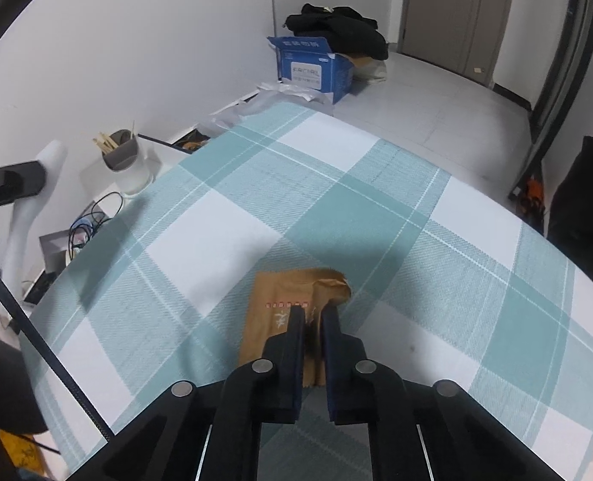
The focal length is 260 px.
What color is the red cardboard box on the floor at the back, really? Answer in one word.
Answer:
Blue
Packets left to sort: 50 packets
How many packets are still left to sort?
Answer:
50 packets
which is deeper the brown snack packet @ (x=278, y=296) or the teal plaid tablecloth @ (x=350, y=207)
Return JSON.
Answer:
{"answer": "teal plaid tablecloth"}
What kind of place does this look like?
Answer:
It looks like an indoor room with white walls and a pale, shiny floor.
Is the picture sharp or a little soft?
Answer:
A little soft
